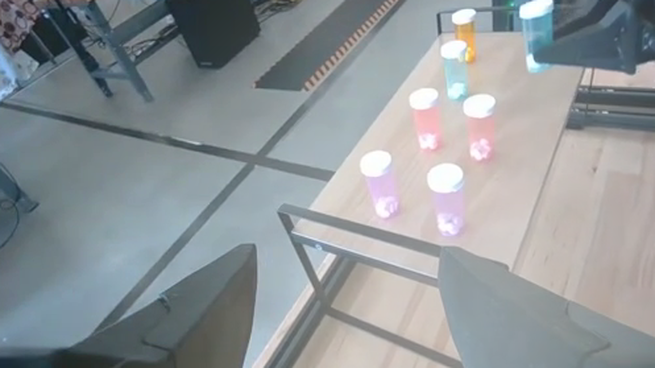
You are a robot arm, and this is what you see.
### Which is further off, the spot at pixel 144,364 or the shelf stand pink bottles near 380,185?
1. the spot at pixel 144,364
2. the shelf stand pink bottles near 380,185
2

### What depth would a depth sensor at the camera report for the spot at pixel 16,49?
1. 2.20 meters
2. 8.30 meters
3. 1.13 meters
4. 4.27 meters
4

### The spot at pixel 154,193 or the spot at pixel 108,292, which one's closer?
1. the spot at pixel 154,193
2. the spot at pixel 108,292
2

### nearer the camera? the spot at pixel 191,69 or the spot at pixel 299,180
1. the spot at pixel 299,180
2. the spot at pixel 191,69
1

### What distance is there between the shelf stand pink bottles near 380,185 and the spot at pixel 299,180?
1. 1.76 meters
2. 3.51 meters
1

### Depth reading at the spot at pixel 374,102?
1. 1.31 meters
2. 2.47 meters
2

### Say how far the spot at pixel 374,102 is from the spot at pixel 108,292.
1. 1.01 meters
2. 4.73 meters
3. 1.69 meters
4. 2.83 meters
3

